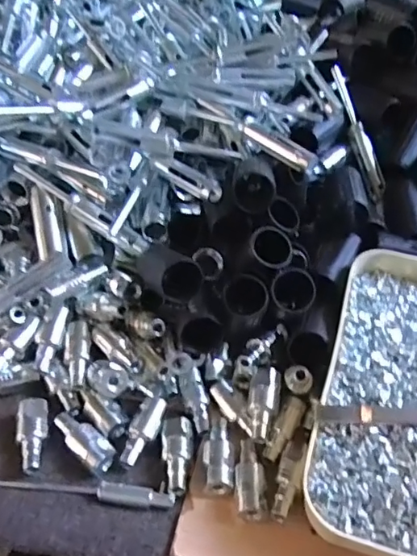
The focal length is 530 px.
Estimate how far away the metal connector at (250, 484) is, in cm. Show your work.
Opposite edges: (250, 438), (250, 520)
Real size ≈ 5.5 cm
Size in pixels = 520 - 438 = 82 px
Distance from the camera = focal length · real size / size in pixels = 530 · 5.5 / 82 = 35.5 cm
